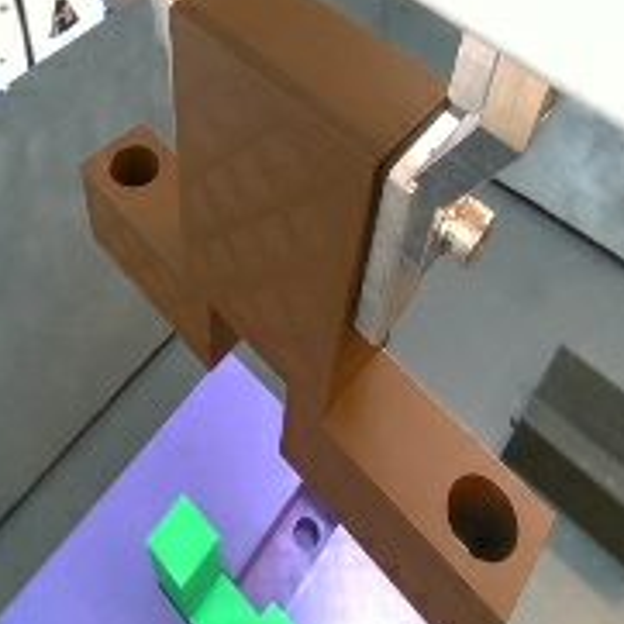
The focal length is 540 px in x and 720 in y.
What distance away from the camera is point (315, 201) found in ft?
0.41

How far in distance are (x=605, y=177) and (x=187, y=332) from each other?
522mm

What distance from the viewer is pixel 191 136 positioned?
150mm

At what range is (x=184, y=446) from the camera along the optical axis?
38.7cm

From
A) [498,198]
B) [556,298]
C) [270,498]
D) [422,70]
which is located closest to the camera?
[422,70]

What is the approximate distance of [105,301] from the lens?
1.468 ft

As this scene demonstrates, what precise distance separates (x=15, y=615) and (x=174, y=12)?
31.6 centimetres

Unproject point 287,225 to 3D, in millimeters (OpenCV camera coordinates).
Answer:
(-6, -16, 137)

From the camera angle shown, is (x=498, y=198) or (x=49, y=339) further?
(x=498, y=198)

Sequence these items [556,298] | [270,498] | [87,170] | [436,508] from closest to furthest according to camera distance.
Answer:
[436,508], [87,170], [270,498], [556,298]

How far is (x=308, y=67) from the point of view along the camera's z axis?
0.413 feet

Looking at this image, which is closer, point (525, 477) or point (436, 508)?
point (436, 508)

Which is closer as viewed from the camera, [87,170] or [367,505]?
[367,505]

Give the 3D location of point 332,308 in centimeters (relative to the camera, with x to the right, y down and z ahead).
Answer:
(0.5, -0.1, 14.0)

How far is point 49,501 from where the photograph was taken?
1.350ft

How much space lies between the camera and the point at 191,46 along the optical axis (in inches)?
5.25

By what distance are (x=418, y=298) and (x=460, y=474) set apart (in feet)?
1.26

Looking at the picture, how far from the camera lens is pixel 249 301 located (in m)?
0.17

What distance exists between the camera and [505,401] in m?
0.49

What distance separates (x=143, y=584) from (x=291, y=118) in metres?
0.29

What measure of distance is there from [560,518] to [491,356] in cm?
12.0

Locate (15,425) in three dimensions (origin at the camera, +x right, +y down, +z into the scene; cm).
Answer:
(-23.3, 6.7, 39.9)
